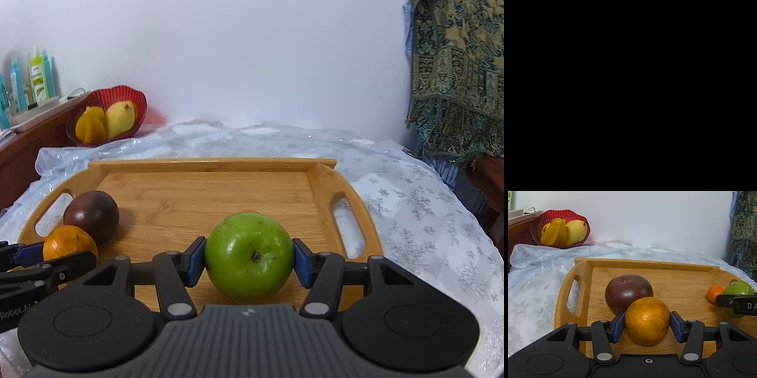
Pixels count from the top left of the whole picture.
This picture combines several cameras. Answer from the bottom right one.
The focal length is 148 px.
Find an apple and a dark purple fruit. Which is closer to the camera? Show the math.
Apple: pixel (737, 289), depth: about 20.1 cm
Dark purple fruit: pixel (628, 291), depth: about 17.9 cm
Comparison: 17.9 < 20.1
Answer: dark purple fruit
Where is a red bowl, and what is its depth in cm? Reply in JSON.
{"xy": [550, 214], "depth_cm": 43.1}
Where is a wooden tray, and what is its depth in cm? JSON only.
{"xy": [669, 267], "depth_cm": 35.5}
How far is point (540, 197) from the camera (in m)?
0.447
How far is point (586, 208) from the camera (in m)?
0.535
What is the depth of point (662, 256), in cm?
48.8
